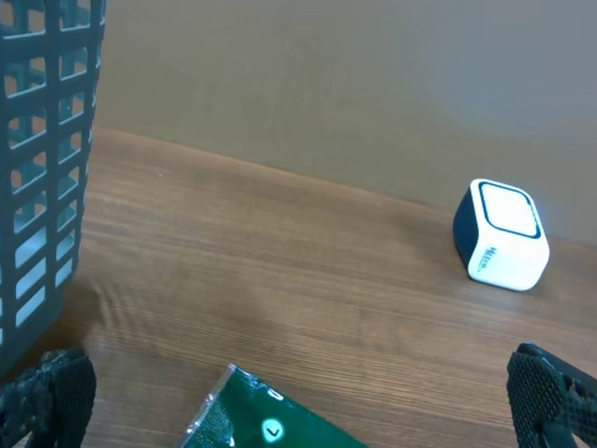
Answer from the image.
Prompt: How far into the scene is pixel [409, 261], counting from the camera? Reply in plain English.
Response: The estimated depth of pixel [409, 261] from the camera is 483 millimetres.

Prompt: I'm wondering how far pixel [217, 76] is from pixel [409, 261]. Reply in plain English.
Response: distance from pixel [409, 261] to pixel [217, 76] is roughly 365 millimetres

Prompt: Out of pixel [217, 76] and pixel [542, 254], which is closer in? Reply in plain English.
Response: Out of pixel [217, 76] and pixel [542, 254], closest to the camera is pixel [542, 254].

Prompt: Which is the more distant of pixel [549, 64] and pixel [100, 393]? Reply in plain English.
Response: Seen from the camera, of pixel [549, 64] and pixel [100, 393] the further one is pixel [549, 64].

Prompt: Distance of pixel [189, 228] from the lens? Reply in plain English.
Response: From the viewpoint of this photo, pixel [189, 228] is 438 millimetres away.

